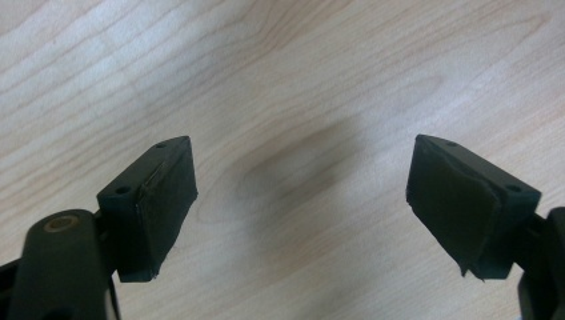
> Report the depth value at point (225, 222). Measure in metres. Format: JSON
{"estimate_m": 0.136}
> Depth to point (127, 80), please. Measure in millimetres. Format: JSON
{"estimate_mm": 125}
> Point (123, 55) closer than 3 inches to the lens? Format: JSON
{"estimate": false}
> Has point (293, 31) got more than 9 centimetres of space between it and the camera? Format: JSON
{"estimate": true}
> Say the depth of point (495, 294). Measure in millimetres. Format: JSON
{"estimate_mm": 144}
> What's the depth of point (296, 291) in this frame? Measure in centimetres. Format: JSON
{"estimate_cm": 14.3}
